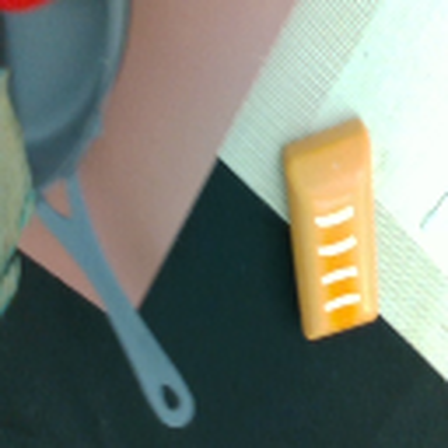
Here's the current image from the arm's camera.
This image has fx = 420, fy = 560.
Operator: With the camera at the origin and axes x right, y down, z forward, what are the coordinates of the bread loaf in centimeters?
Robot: (6.5, 0.0, 25.0)
